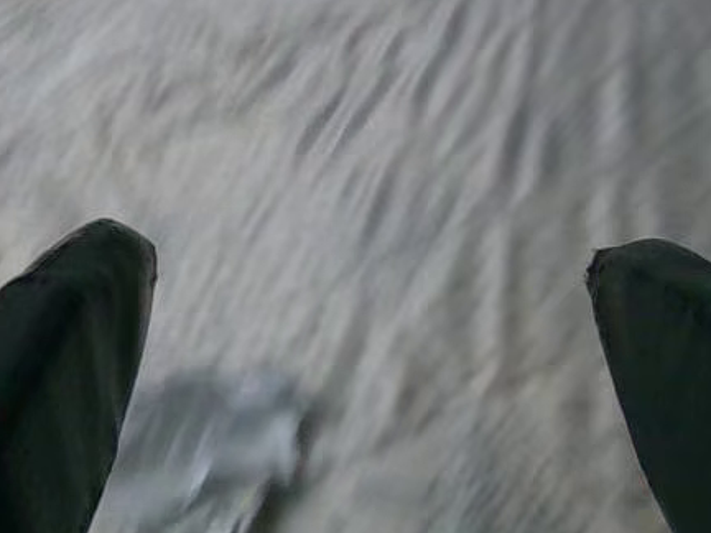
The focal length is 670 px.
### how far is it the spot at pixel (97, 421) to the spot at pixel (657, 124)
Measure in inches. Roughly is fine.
Around 18in.

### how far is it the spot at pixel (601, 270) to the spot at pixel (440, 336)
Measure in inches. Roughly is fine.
Around 9in.

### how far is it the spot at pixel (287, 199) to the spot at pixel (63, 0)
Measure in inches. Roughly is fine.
Around 18in.

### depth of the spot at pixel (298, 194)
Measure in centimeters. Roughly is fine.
42cm.

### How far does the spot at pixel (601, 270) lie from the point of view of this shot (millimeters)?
Approximately 103mm.

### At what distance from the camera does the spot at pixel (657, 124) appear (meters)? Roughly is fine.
I'd estimate 0.46m.

